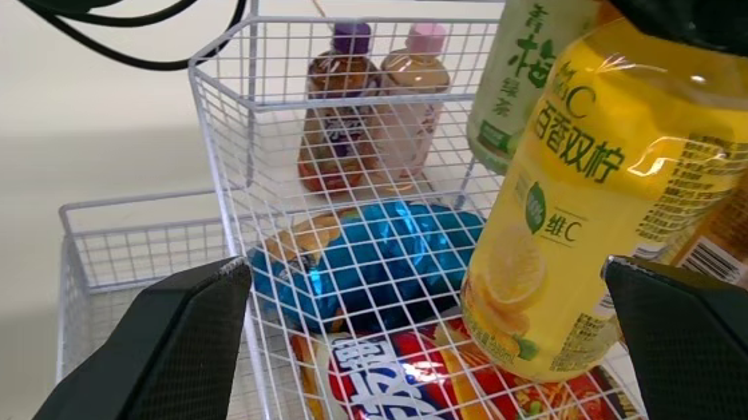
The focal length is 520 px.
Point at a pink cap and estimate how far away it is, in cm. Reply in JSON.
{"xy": [426, 40], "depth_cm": 42.5}
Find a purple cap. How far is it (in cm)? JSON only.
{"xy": [352, 38], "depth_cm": 39.7}
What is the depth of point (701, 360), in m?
0.072
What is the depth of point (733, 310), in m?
0.071
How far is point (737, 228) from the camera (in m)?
0.165
